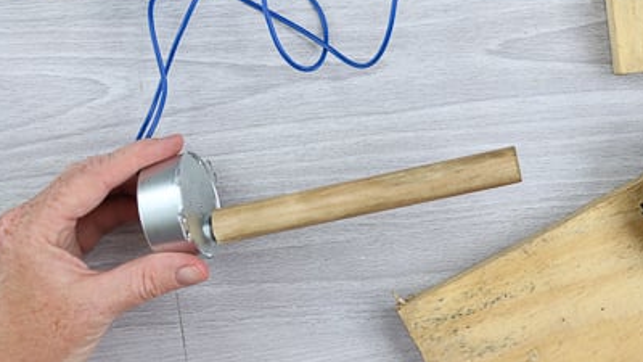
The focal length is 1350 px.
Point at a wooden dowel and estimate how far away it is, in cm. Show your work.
Pixel: (365, 195)
Edges: (211, 227), (520, 166)
Span in pixels = sqrt((520 - 211)^2 + (227 - 166)^2) = 315 px
True span ≈ 15.7 cm
Distance = focal length * true span / span in pixels = 1350 * 15.7 / 315 = 67.3 cm
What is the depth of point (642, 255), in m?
0.74
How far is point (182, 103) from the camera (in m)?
0.76
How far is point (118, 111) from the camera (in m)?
0.76
